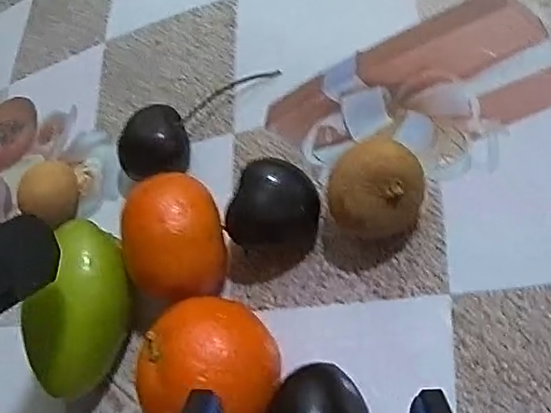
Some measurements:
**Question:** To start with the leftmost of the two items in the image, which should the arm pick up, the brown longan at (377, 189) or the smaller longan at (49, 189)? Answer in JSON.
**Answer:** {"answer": "the smaller longan"}

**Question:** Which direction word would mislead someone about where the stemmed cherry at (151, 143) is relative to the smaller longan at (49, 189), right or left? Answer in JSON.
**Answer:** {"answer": "left"}

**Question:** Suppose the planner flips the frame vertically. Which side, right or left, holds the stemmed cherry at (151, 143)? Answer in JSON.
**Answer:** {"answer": "left"}

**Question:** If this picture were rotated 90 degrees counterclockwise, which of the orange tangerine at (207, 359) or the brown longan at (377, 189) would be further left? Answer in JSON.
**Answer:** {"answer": "the brown longan"}

